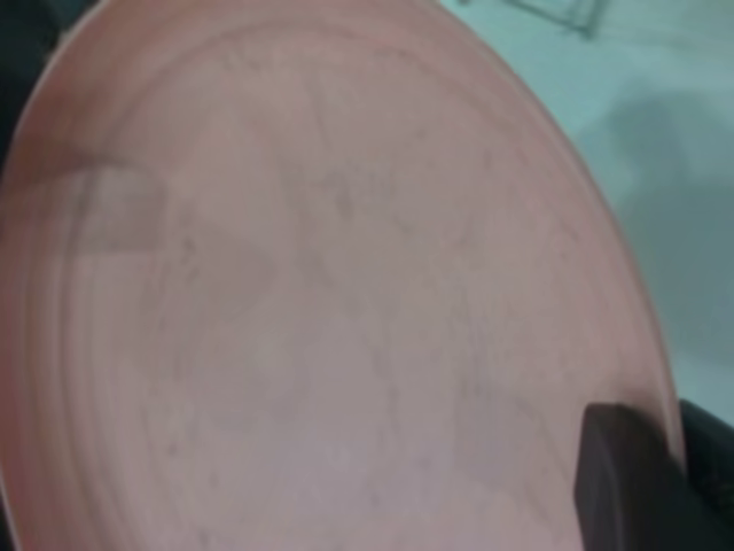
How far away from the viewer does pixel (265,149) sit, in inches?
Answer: Roughly 7.6 inches from the viewpoint.
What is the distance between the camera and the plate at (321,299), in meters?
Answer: That's 0.184 meters.
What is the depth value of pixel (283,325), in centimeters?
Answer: I'd say 19.1 centimeters.
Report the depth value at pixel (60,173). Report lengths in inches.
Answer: I'd estimate 9.0 inches.
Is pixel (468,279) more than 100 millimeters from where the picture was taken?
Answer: Yes.
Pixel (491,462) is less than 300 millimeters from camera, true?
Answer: Yes.
